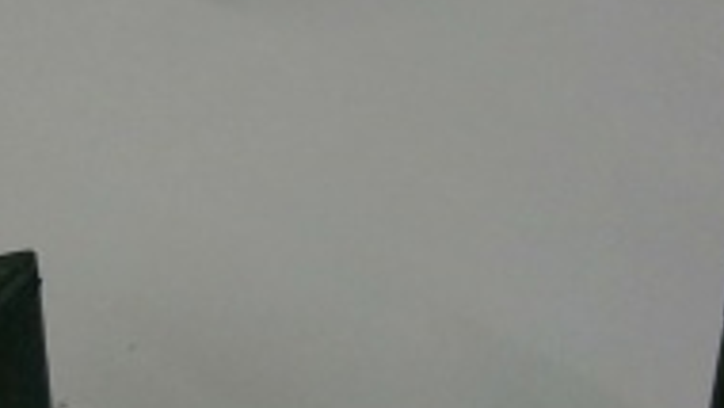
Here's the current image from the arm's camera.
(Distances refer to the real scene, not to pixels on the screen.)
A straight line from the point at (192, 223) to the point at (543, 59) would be eleven centimetres long.
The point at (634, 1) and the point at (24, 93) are eighteen centimetres apart.
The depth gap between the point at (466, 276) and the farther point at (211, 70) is four centimetres.
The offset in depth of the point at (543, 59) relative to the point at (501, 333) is seven centimetres.
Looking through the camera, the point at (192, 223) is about nineteen centimetres away.
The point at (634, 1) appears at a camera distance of twenty-six centimetres.
